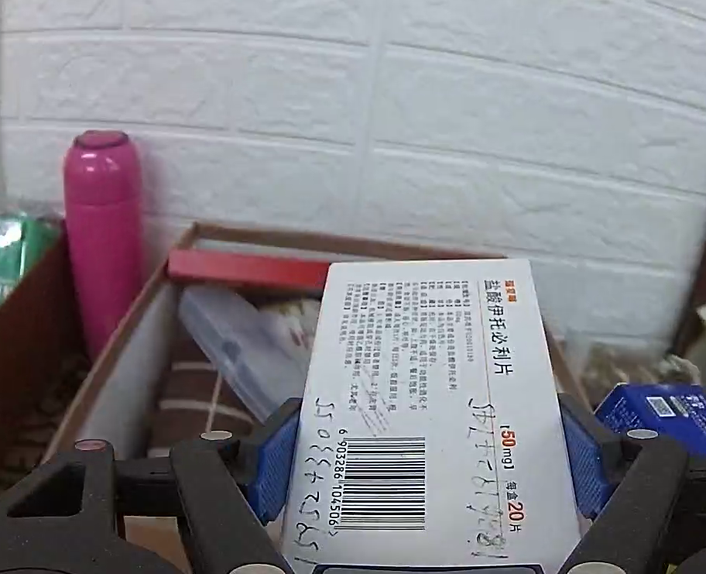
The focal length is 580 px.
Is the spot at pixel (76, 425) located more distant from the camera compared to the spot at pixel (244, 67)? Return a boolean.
false
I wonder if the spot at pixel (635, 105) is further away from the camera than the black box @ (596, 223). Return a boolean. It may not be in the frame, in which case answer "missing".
missing
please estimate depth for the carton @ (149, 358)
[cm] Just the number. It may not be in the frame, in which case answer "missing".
36.0
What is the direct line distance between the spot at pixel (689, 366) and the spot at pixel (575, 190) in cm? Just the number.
18.7
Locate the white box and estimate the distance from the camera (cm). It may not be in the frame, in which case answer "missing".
(431, 389), 13.8 cm
